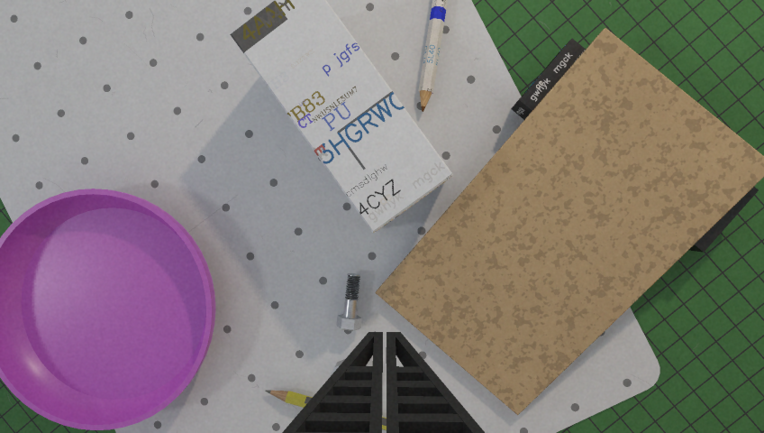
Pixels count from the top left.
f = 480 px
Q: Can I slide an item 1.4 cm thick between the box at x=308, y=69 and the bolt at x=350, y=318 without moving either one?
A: yes
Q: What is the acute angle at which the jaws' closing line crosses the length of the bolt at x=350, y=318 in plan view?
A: 85 deg
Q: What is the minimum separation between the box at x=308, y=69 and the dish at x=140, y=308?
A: 8.7 cm
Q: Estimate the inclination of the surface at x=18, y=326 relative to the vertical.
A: 43 deg
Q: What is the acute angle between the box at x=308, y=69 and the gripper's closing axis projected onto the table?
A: 54 deg
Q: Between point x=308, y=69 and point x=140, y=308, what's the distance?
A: 17.5 cm
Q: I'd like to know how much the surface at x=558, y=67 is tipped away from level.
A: 0 deg
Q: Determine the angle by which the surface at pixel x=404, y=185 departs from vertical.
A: 90 deg
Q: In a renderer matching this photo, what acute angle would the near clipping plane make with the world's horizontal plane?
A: 3 deg
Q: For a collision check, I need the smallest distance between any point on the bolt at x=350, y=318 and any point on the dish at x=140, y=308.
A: 6.8 cm
